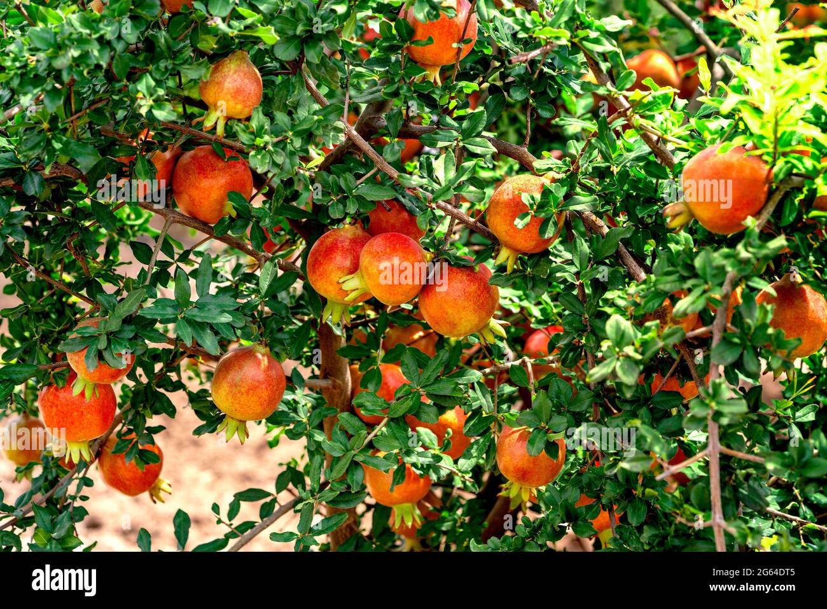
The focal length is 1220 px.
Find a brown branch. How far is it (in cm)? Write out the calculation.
Position in the image: (211, 233)
Opposite edges: (140, 201), (300, 272)
Apparent size = sqrt((300 - 140)^2 + (272 - 201)^2) = 175 px
Real size ≈ 18.1 cm
Distance = focal length * real size / apparent size = 1220 * 18.1 / 175 = 126.2 cm
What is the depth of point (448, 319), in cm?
116.2
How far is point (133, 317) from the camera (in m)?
1.185
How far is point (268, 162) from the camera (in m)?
1.118
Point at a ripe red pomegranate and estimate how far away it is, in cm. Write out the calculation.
Position in the image: (721, 190)
Opposite edges: (667, 224), (766, 165)
Apparent size = sqrt((766 - 667)^2 + (224 - 165)^2) = 115 px
Real size ≈ 9.6 cm
Distance = focal length * real size / apparent size = 1220 * 9.6 / 115 = 101.8 cm
